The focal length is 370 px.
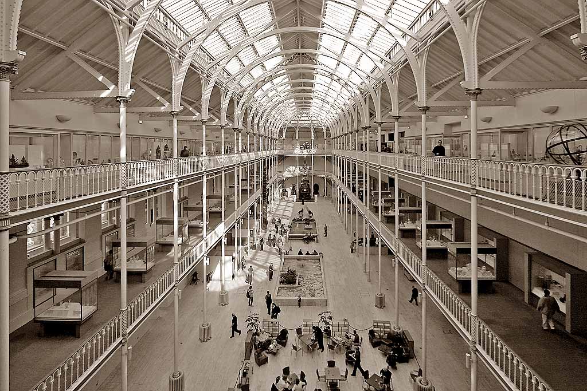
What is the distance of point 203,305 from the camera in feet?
59.5

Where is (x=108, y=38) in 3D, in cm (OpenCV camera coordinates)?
(-651, -551, 1300)

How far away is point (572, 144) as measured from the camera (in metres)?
10.5

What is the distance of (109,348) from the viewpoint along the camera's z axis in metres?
9.27

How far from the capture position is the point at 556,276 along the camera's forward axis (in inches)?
454

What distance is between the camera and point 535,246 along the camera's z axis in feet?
38.2

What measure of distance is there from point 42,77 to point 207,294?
14.9m

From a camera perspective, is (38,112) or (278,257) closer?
(38,112)

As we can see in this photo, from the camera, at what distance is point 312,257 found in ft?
97.6

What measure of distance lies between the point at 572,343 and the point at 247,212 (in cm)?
2452

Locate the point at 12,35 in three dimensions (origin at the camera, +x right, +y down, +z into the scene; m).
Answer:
(-4.45, -2.53, 5.86)

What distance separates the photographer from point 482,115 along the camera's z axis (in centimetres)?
1927

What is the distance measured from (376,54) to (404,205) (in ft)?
51.5

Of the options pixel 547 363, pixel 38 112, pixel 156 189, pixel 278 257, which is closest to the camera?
pixel 547 363

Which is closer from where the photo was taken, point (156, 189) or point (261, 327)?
point (261, 327)

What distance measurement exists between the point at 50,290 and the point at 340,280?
17.6 m

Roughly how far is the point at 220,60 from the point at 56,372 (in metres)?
15.8

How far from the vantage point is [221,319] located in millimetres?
19672

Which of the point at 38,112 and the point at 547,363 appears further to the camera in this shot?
the point at 38,112

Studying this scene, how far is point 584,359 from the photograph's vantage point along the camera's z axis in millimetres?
8508

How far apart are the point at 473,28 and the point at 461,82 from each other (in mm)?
1576

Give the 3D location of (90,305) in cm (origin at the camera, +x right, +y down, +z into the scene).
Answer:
(-596, 323, 1087)

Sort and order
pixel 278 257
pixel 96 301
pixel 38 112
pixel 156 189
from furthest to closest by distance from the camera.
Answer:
pixel 278 257 > pixel 156 189 > pixel 38 112 > pixel 96 301
